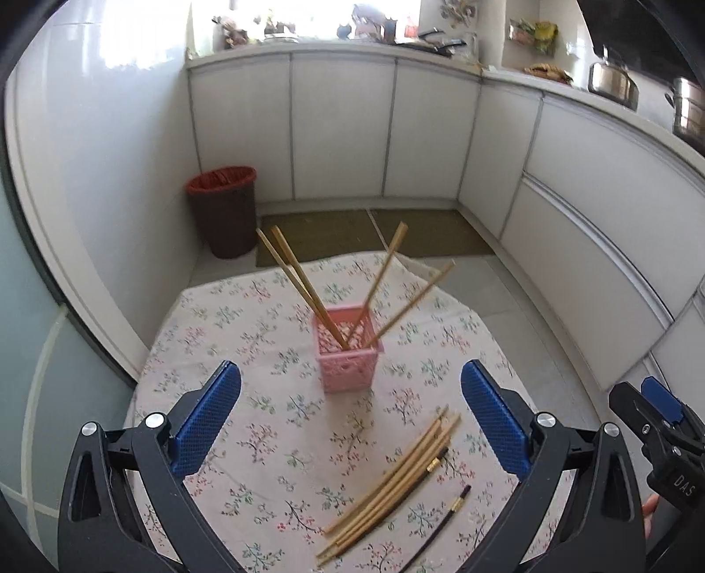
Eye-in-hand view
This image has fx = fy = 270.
**Question:** How far back from the lens is pixel 289,292 in cm? Digits only.
**Answer:** 48.0

**Question:** distance from pixel 289,292 to pixel 358,211 in cm? Digits only.
**Answer:** 87.6

**Question:** Given pixel 186,314 and pixel 358,211, return the one farther from the camera.
**Answer:** pixel 358,211

**Question:** Roughly how much farther back than pixel 350,463 is pixel 454,240 in cm? Digits only.
**Answer:** 84.6

**Question:** Which has the larger depth value, pixel 129,247 or pixel 489,448?
**Answer:** pixel 129,247

**Question:** How far is pixel 350,463 located from pixel 489,448 in cm? Digits only.
**Answer:** 19.1

